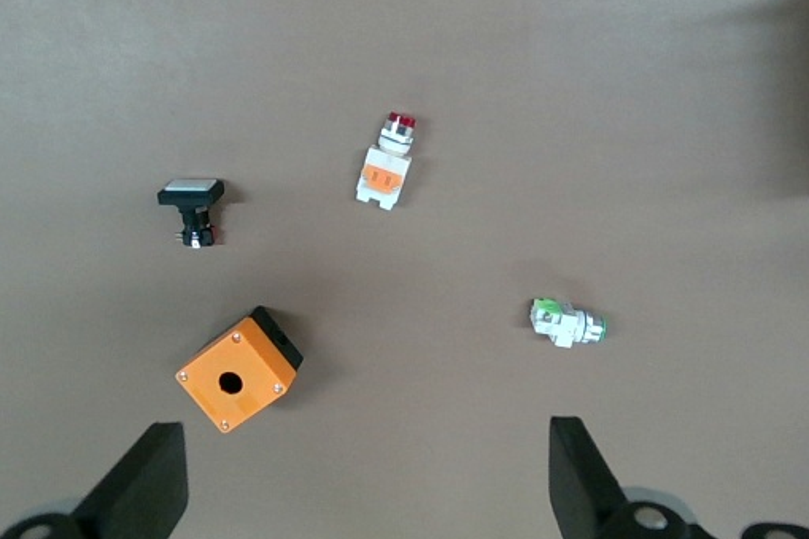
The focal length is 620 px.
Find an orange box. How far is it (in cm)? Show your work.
Position in the image: (243, 369)
Opposite edges: (200, 406), (286, 337)
Apparent size = sqrt((286 - 200)^2 + (406 - 337)^2) = 110 px
Actual size ≈ 9.5 cm
Depth = focal length * actual size / apparent size = 620 * 9.5 / 110 = 53.5 cm
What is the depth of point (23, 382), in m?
0.628
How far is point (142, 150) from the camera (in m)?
0.568
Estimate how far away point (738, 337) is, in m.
0.567
